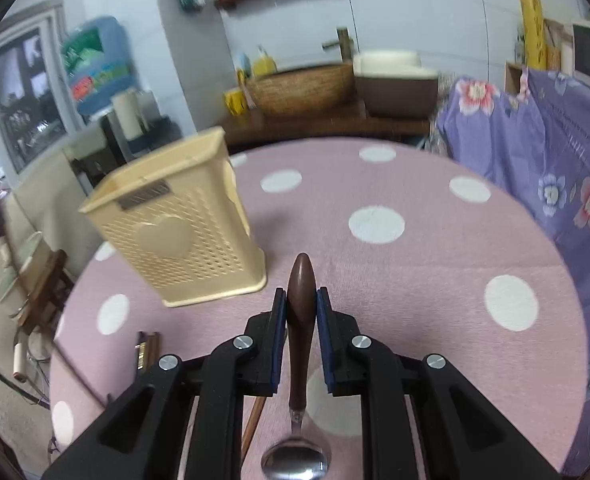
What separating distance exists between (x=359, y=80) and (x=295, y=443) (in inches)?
27.70

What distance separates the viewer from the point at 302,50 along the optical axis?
32.68 inches

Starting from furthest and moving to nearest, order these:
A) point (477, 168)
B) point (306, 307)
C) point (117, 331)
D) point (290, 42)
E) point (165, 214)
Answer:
point (290, 42) > point (477, 168) > point (117, 331) > point (165, 214) > point (306, 307)

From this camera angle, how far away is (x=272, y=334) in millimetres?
87

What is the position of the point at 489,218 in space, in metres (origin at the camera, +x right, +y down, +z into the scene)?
(0.261, -0.026, 0.253)

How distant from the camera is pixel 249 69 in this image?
0.921 metres

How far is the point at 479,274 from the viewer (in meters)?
0.205

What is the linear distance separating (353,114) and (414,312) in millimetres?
609

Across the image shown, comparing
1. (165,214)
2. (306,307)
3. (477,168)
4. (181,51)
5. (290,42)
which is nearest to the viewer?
(306,307)

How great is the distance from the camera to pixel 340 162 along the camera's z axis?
42.2 centimetres

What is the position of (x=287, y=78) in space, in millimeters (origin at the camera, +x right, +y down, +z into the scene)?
(-25, -453, 583)

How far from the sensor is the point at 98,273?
342mm

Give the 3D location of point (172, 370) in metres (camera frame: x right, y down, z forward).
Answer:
(-0.039, 0.042, 0.063)

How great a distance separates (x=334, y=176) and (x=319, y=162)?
0.063 meters

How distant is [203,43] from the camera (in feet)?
2.367

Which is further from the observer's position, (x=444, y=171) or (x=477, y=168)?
(x=477, y=168)

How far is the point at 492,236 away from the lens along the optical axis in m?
0.232

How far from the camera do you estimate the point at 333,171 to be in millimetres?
402

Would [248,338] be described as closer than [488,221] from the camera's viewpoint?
Yes

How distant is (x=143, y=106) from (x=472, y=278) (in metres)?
1.069

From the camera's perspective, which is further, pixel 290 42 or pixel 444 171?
pixel 290 42

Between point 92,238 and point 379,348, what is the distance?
1.042 metres

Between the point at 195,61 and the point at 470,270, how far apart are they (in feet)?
3.476
